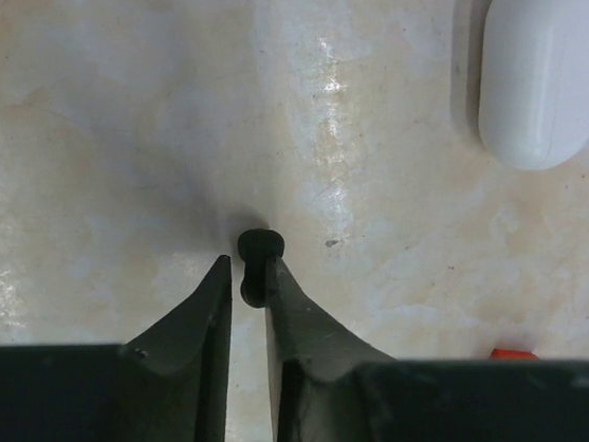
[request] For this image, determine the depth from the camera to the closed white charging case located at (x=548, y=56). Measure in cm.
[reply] about 13.9 centimetres
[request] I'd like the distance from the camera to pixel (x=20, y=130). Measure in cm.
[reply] about 12.3 centimetres
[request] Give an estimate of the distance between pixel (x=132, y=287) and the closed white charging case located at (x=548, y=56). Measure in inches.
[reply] about 5.9 inches
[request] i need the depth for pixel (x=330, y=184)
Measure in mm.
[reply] about 162 millimetres
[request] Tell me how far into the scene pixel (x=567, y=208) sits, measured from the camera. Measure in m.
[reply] about 0.202 metres
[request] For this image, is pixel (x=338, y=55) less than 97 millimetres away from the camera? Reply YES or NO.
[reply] NO
